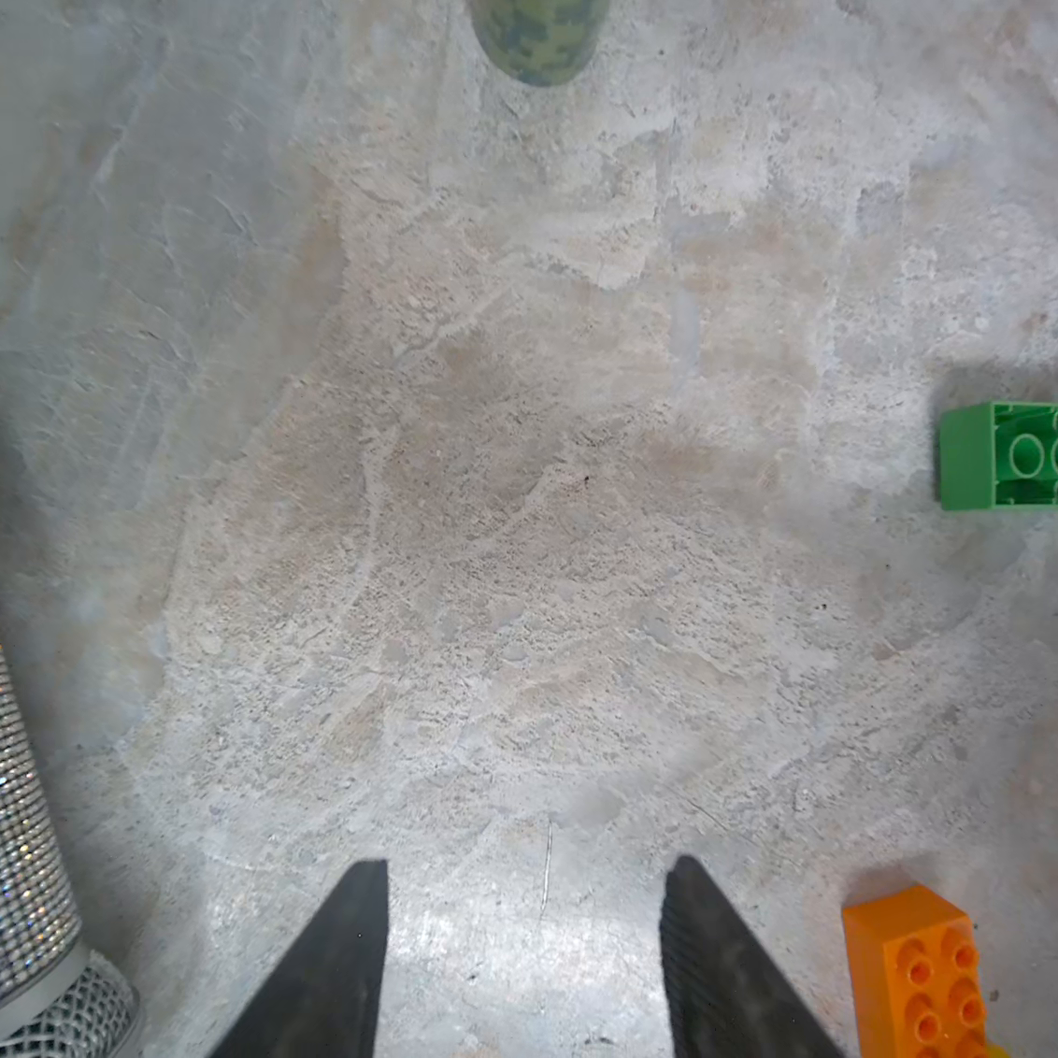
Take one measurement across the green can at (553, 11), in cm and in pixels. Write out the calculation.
True span ≈ 3.9 cm
Edge pixels: (472, 11), (607, 11)
Apparent span = 607 − 472 = 135 px
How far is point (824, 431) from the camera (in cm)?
20.5
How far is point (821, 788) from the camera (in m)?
0.203
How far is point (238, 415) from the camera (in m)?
0.171
